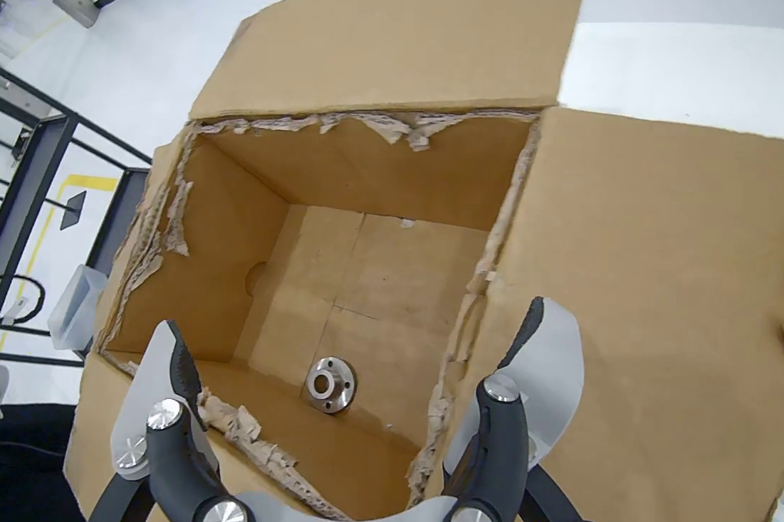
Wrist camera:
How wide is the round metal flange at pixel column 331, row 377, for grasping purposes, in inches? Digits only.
2.0

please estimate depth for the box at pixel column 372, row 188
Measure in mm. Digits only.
303

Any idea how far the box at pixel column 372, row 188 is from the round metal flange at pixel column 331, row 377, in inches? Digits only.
7.2

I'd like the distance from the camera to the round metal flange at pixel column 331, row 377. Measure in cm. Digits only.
33.3

